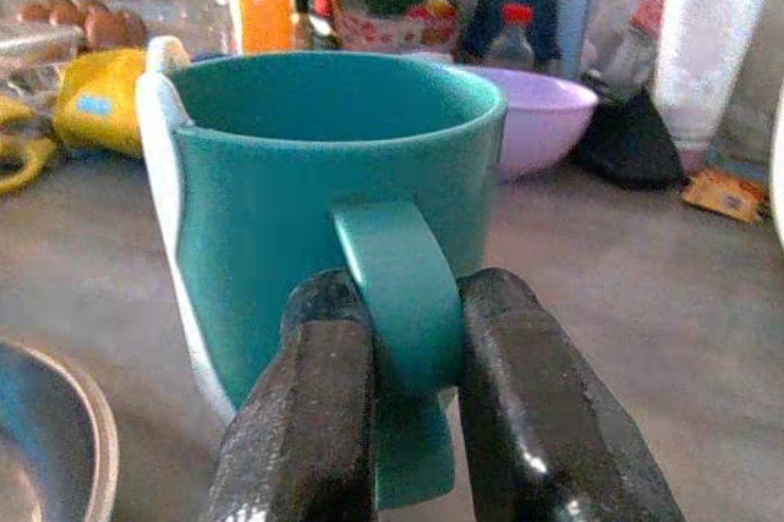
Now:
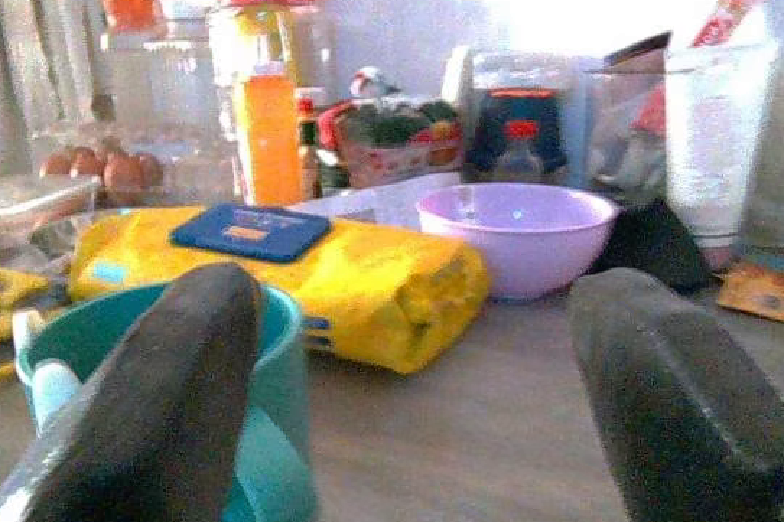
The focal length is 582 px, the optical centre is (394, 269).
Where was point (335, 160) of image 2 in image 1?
[328, 30]
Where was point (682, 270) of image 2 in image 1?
[657, 167]
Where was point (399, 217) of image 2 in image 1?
hidden
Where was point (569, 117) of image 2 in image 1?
[568, 8]
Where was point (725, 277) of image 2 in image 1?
[694, 179]
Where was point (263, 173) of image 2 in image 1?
[254, 33]
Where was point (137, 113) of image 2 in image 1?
out of view
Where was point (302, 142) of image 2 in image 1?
[296, 9]
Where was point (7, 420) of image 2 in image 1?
out of view
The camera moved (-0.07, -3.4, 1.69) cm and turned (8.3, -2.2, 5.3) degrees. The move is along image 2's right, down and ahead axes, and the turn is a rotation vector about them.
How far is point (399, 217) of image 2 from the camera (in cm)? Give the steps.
In image 1: hidden, so can't triangulate
Depth ≈ 49.6 cm
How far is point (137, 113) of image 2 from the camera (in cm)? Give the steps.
In image 1: out of view, so can't triangulate
Depth ≈ 78.6 cm
